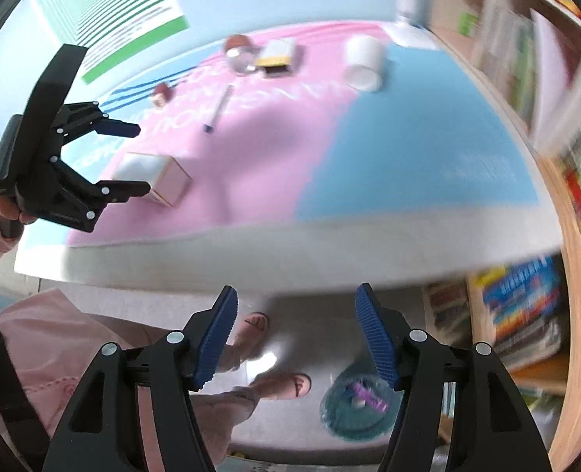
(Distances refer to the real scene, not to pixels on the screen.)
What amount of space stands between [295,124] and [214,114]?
0.14 metres

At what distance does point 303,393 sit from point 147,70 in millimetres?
1281

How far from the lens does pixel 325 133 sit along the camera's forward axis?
0.930ft

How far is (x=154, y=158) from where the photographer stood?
0.842 ft

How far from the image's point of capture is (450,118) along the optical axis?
10.35 inches

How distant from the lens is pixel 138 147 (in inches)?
14.04

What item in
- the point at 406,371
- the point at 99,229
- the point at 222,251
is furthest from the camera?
the point at 99,229

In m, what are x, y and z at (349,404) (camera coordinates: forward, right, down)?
(0.703, 0.212, 0.622)

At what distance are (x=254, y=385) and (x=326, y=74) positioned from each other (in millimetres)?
1021

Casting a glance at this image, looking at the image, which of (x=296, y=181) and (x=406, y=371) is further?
(x=296, y=181)

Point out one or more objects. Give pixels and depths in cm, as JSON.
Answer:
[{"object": "pink-and-blue mat", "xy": [277, 152], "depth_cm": 28.4}]

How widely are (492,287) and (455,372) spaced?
0.61 m

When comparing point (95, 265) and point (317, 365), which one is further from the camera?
point (317, 365)

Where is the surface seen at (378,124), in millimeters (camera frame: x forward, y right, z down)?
(276, 115, -147)

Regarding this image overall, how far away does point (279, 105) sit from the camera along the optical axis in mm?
320

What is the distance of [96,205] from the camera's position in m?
0.14

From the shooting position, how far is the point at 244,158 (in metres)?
0.29

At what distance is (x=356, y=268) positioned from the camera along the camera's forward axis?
22.0 cm
